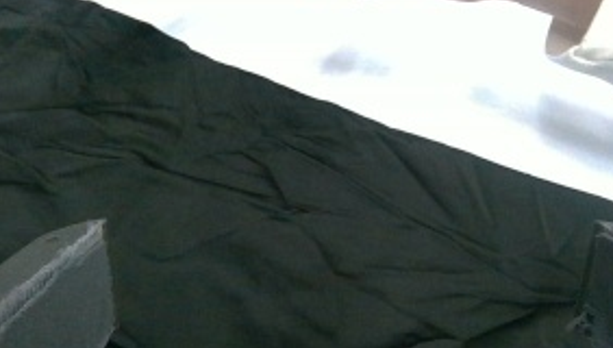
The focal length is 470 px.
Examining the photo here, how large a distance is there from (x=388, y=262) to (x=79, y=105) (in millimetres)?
168

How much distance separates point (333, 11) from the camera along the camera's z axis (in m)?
0.328

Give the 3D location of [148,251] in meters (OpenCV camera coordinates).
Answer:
(-0.066, 0.033, 0.197)

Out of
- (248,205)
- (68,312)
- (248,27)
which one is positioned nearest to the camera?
(68,312)

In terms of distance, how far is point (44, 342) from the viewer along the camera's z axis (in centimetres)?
6.3

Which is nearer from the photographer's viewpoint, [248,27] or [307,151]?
[307,151]

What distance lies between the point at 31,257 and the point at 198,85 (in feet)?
0.660

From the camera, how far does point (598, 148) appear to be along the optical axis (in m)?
0.289

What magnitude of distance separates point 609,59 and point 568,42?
0.088 feet

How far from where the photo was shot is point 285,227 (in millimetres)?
217

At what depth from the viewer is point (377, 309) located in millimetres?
199

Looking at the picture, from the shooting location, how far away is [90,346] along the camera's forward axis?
0.075 metres

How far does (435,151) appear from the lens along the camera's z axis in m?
0.261

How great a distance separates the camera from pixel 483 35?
0.340m

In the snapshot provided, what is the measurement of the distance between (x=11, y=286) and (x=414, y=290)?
175 mm

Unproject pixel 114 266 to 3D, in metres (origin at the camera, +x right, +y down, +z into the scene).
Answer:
(-0.079, 0.038, 0.190)

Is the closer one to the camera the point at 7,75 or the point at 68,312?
the point at 68,312

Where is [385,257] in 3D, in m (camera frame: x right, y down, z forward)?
(0.037, 0.039, 0.216)

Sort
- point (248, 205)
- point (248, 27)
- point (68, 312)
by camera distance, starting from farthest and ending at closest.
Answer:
point (248, 27), point (248, 205), point (68, 312)

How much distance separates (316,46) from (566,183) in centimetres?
16.8

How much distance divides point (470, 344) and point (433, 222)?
0.198 feet

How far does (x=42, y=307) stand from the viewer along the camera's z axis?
63mm

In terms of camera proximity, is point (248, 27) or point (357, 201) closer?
point (357, 201)
